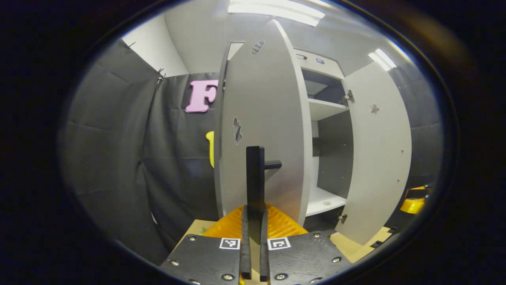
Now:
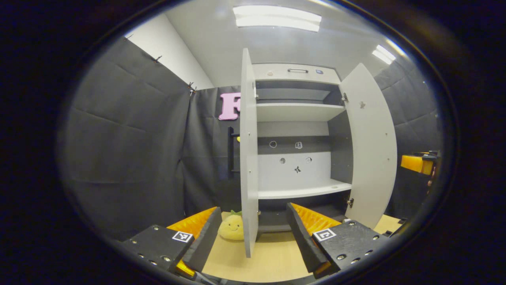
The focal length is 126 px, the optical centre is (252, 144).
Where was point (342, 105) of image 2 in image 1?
[343, 104]
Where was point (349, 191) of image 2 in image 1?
[343, 207]
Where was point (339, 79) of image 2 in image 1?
[342, 73]
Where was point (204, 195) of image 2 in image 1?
[172, 203]
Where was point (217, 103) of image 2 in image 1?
[185, 92]
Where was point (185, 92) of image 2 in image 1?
[151, 80]
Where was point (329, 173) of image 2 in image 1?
[315, 180]
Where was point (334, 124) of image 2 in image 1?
[327, 125]
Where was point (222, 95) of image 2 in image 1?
[192, 82]
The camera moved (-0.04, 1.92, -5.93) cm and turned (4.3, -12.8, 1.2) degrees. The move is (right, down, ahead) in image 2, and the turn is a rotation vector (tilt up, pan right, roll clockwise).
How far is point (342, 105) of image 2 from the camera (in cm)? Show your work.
In image 1: (343, 104)
Lens distortion: too large to triangulate
Estimated depth ≈ 16.8 cm
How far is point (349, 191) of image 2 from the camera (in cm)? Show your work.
In image 1: (343, 207)
Lens distortion: too large to triangulate
Estimated depth ≈ 14.9 cm
